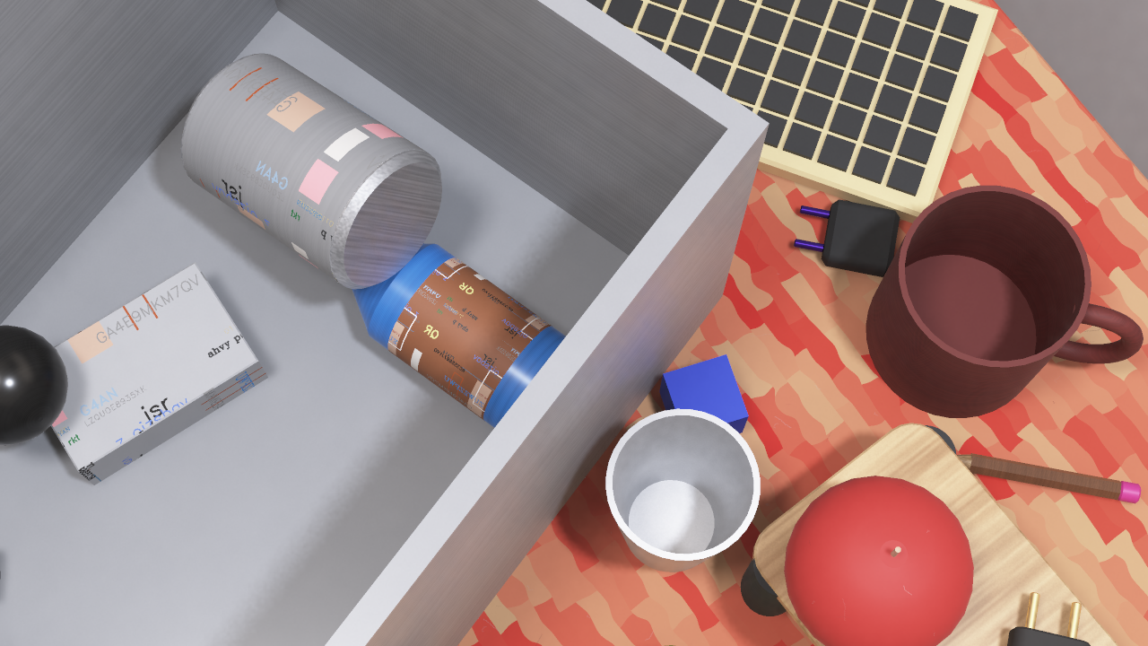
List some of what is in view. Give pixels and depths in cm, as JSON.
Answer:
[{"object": "bottle", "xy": [458, 331], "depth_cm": 85.5}, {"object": "pencil", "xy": [1052, 477], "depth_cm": 88.7}]

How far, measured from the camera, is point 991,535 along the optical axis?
0.82m

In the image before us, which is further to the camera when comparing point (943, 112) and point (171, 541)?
point (943, 112)

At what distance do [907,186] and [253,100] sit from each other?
33.8cm

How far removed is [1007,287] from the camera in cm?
92.2

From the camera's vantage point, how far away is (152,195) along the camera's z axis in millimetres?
936

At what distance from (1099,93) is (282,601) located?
703 mm

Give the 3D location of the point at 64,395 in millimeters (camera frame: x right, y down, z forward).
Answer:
(-242, 34, 843)

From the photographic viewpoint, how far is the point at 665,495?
2.914 feet

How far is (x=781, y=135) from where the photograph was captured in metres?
0.93

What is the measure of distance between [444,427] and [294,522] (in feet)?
0.29

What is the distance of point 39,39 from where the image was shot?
30.74 inches

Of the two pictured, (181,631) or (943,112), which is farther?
(943,112)

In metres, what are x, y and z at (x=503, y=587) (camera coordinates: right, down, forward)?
(-0.035, 0.130, 0.878)

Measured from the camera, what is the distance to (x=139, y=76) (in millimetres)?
880

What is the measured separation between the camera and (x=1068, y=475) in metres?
0.89

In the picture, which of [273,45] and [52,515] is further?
[273,45]

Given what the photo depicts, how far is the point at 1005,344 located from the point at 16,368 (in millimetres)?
488
